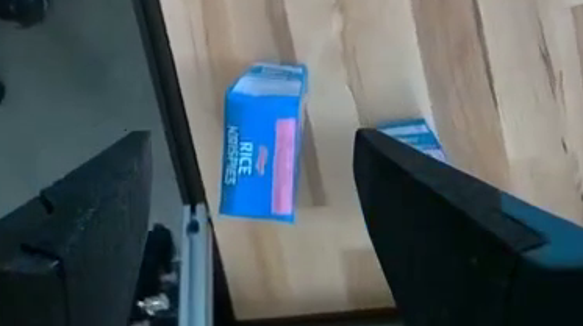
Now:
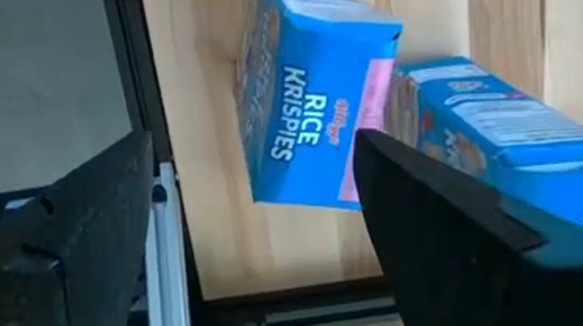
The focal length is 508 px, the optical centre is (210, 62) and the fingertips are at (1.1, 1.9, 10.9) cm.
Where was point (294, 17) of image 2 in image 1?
[231, 93]
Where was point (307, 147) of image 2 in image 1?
[244, 176]
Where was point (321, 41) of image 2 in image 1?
[246, 108]
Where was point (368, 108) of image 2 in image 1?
[281, 150]
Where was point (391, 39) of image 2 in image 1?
[294, 105]
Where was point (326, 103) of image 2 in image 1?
[253, 147]
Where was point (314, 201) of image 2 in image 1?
[257, 215]
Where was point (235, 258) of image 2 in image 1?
[257, 282]
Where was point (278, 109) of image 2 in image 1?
[226, 152]
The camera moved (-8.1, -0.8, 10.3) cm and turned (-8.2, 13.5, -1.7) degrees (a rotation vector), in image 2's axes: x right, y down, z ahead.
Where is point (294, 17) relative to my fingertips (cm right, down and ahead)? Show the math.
Same point in image 1: (231, 93)
Lens distortion: small
Without the rotation = (231, 93) rotated by (8.2, -13.5, 1.7) degrees = (110, 19)
Parallax in x = 110 − 294 = -184 px
Pixels from centre = 110 − 210 = -100 px
Depth = (focal length × move right − pixels from centre × move ahead) / parallax = (508 × (-8.1) − (-100) × 10.3) / (-184) = (-4114.8 − (-1030)) / (-184) = -3084.8 / (-184) = 16.8 cm
Right of the camera = (x − centre x) × depth / focal length = (294 − 210) × 16.8 / 508 = 2.8 cm
Down from the camera = (y − centre y) × depth / focal length = (17 − 62) × 16.8 / 508 = -1.5 cm
Offset = (right, down, depth) − fingertips = (2.8, -1.5, 16.8) − (1.1, 1.9, 10.9) = (1.7, -3.4, 5.9) cm
Between the fingers? no
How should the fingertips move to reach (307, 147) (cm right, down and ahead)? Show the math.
Same point in image 1: (244, 176)
Lens distortion: small
Without the rotation = (244, 176) rotated by (8.2, -13.5, 1.7) degrees = (121, 101)
Parallax in x = 121 − 307 = -186 px
Pixels from centre = 121 − 210 = -89 px
Depth = (focal length × move right − pixels from centre × move ahead) / parallax = (508 × (-8.1) − (-89) × 10.3) / (-186) = (-4114.8 − (-916.7)) / (-186) = -3198.1 / (-186) = 17.2 cm
Right of the camera = (x − centre x) × depth / focal length = (307 − 210) × 17.2 / 508 = 3.3 cm
Down from the camera = (y − centre y) × depth / focal length = (147 − 62) × 17.2 / 508 = 2.9 cm
Offset = (right, down, depth) − fingertips = (3.3, 2.9, 17.2) − (1.1, 1.9, 10.9) = (2.2, 1.0, 6.3) cm
Between the fingers? no
